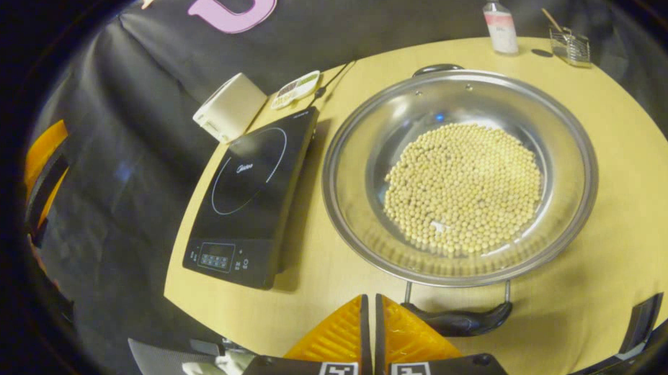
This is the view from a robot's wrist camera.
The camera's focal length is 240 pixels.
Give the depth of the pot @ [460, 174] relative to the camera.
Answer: About 0.242 metres
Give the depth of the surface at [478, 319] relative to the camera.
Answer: About 0.126 metres
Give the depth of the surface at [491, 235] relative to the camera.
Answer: About 0.185 metres
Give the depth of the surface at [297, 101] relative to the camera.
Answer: About 0.600 metres
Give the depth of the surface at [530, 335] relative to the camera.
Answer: About 0.109 metres
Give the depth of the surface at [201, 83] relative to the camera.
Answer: About 0.697 metres
